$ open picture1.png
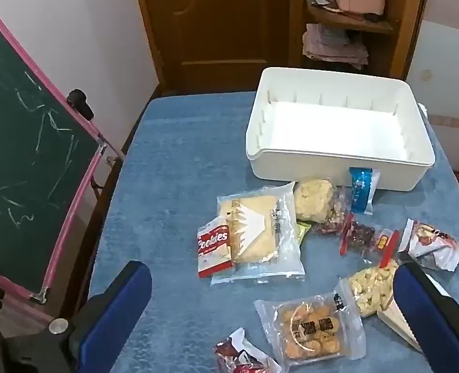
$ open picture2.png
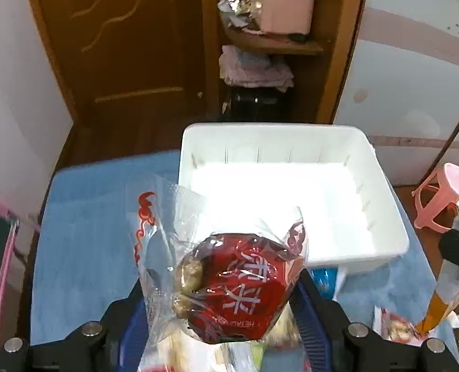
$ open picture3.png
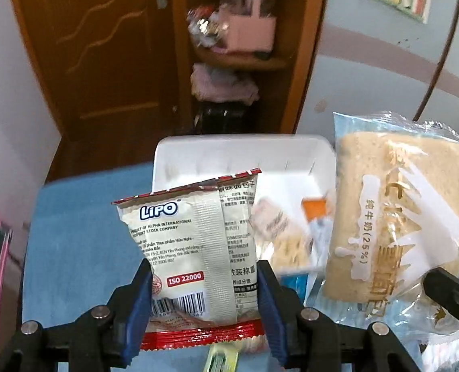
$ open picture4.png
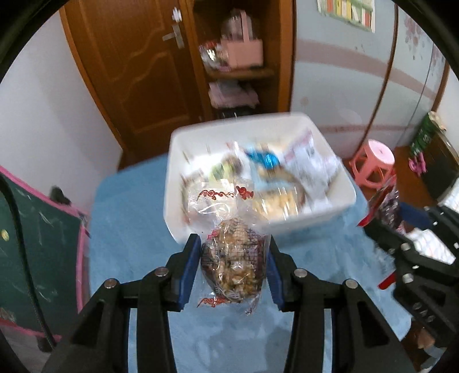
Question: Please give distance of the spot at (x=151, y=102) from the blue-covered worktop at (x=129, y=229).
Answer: 124.4 cm.

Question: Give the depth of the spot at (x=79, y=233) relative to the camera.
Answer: 48.6 cm.

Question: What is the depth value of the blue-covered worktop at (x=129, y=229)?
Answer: 34.3 cm.

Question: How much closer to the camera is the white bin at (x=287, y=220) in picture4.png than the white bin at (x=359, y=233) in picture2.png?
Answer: 17.5 cm.

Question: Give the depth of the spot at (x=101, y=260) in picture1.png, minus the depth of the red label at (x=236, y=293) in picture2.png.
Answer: 37.1 cm.

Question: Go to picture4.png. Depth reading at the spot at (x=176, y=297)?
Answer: 6.5 cm.

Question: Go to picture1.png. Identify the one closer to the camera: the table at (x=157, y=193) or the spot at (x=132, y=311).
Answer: The spot at (x=132, y=311).

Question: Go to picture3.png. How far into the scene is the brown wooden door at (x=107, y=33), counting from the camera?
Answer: 100.7 cm.

